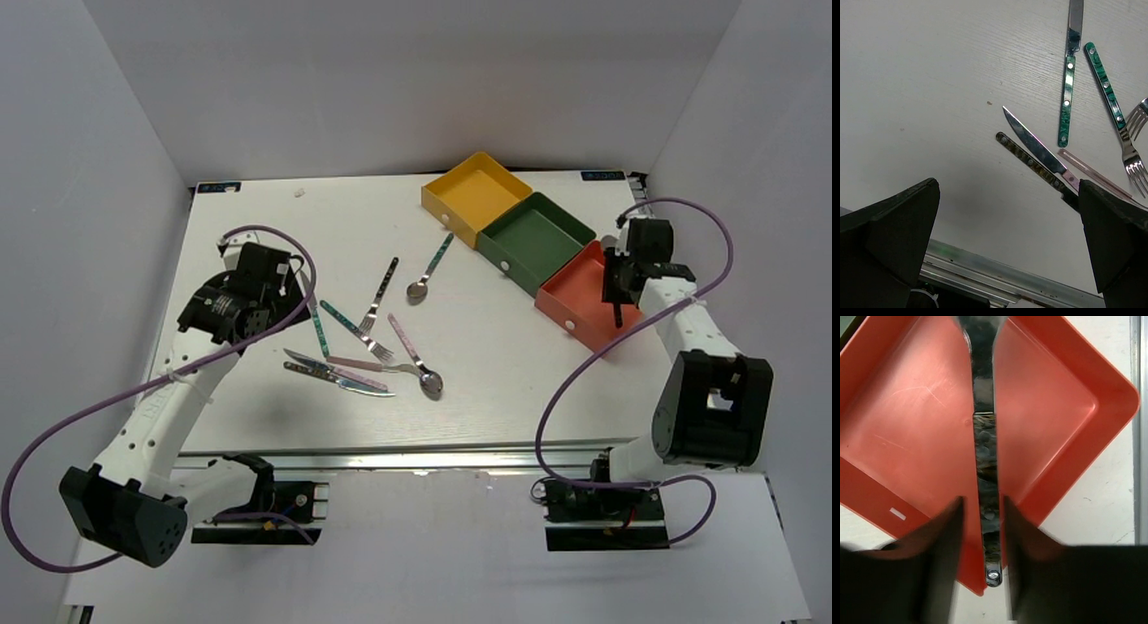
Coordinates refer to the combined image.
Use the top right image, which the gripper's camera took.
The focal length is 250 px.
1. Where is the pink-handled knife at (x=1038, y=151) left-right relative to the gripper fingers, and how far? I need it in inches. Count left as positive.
-1.3
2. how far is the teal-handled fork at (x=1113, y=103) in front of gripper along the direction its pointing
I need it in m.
0.176
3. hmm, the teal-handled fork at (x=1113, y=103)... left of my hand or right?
right
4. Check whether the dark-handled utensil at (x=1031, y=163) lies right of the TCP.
Yes.
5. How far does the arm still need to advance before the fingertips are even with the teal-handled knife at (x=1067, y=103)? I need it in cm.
17.8
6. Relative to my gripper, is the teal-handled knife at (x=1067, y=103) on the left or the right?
right
